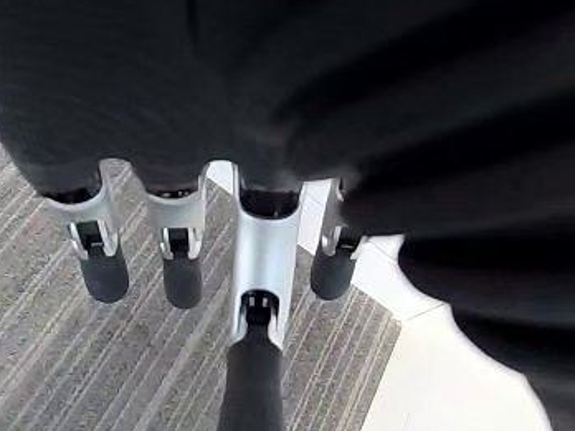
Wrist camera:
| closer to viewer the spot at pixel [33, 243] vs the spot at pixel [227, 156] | The spot at pixel [227, 156] |
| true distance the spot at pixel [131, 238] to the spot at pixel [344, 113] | 62.6 centimetres |
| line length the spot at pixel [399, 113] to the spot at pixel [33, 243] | 62.2 centimetres |
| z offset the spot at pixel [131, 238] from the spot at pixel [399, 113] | 59.0 centimetres |
